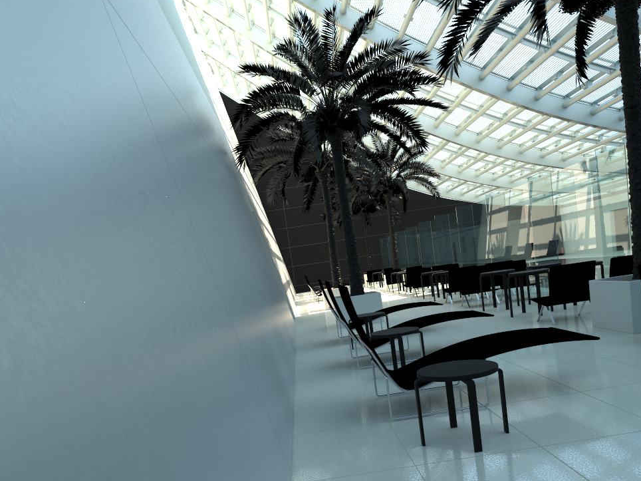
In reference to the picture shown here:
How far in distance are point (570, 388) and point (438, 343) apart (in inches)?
140

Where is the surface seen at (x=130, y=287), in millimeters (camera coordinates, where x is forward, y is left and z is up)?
(1854, 605, -149)

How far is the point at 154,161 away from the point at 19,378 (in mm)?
2444

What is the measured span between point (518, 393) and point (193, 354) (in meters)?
3.57

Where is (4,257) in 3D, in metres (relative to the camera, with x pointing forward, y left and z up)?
(1.12, 0.60, -0.03)

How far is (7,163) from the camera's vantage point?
1.33m

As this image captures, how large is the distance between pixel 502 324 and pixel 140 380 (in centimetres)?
875

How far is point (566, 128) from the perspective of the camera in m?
21.5

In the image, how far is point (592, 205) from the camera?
36.8 feet

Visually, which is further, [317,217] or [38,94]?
[317,217]

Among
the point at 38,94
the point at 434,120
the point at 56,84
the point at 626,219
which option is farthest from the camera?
the point at 434,120

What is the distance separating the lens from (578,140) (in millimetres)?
22535

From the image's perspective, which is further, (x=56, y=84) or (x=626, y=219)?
(x=626, y=219)

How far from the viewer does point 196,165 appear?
18.1 ft

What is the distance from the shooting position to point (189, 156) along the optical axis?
528 centimetres

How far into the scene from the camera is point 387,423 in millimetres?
4562

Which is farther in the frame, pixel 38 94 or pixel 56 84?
pixel 56 84

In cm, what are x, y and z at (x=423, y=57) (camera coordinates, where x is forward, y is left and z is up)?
(1222, -204, 353)

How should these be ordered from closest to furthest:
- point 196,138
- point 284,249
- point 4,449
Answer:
point 4,449 < point 196,138 < point 284,249

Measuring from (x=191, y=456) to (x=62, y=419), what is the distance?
75 cm

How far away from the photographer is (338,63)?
1285 cm

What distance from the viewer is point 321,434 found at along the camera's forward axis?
4.52 m

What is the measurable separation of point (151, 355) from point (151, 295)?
35cm
